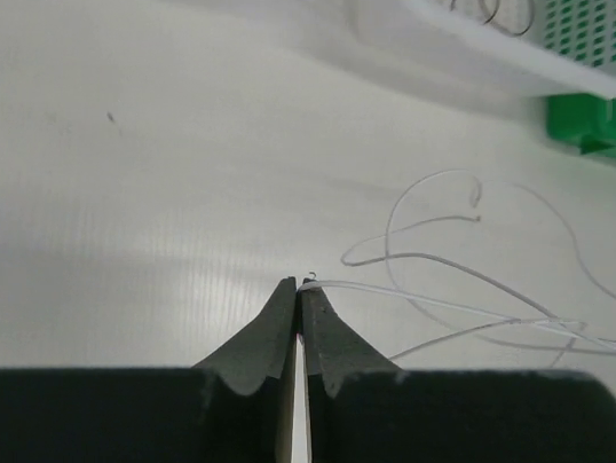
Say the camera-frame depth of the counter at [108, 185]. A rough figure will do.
Depth: 11 inches.
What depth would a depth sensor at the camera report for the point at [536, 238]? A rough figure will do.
It's roughly 17 inches from the lens.
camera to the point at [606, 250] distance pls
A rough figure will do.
I'd say 18 inches.
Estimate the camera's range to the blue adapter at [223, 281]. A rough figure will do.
I can't tell, because I don't see any blue adapter.
